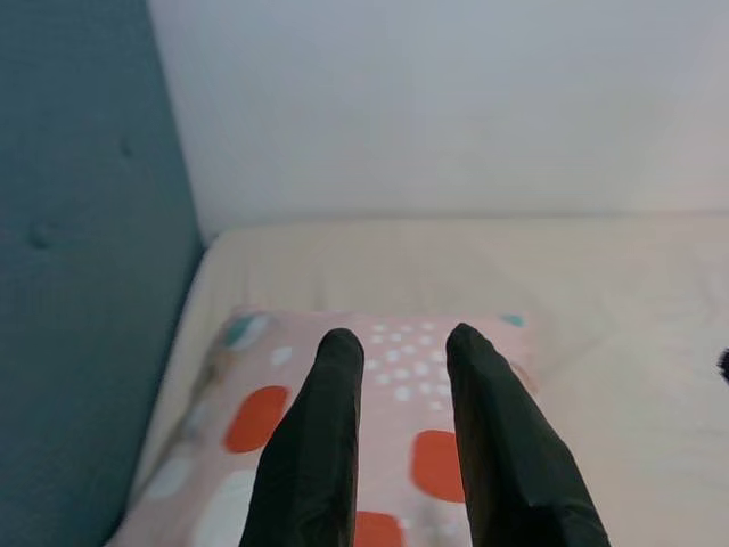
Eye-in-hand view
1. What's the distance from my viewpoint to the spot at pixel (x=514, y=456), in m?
About 0.066 metres.
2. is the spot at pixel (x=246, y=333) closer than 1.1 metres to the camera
Yes.
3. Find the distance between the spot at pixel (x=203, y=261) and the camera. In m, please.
About 0.777 metres.
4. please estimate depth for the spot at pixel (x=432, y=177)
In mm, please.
About 860 millimetres.
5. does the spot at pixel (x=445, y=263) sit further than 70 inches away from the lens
No.
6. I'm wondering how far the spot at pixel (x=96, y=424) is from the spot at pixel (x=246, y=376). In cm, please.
About 14.6 centimetres.
